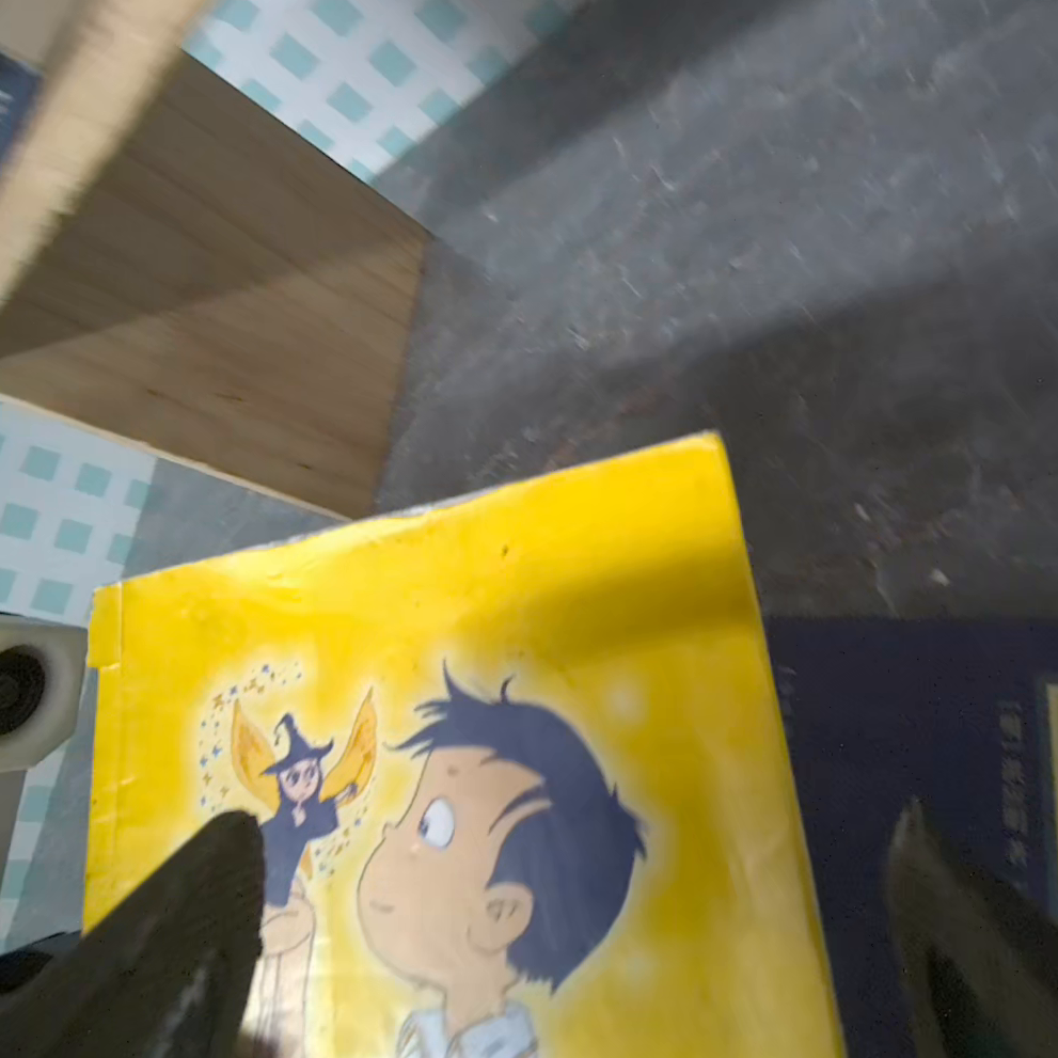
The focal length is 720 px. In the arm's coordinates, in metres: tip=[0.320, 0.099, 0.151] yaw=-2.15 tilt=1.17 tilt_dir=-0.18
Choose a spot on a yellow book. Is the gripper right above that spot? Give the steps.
Yellow book: at (474, 690)
Spot straight below the gripper: (668, 868)
Gap right in the picture ≈ -0.027 m
Gap up in the picture ≈ 0.027 m
Picture right, in the arm's axes = (cos(yaw), sin(yaw)) = (cos(-2.15), sin(-2.15)) = (-0.547, -0.837)
Picture up, in the arm's axes = (-sin(yaw), cos(yaw)) = (0.837, -0.547)
Move = gap right * picture right + gap up * picture up = -0.027 * (-0.547, -0.837) + 0.027 * (0.837, -0.547) = (0.037, 0.008) m
Target = tip + move = (0.320, 0.099) + (0.037, 0.008) = (0.357, 0.107) m
Length of the move = sqrt(0.037^2 + 0.008^2) = 0.038 m
Lined up (within 0.02 m)? 0.038 >= 0.02, so no
